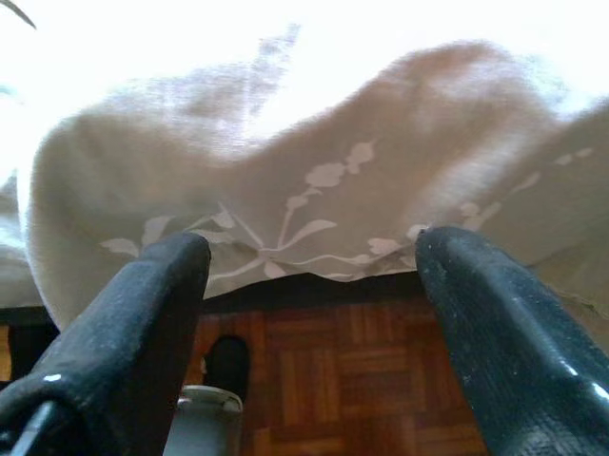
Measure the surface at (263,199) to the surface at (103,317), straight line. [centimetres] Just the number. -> 10.5
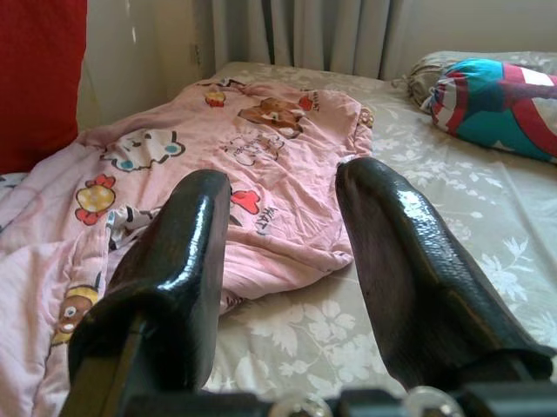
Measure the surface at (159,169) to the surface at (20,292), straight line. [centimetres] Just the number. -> 36.7
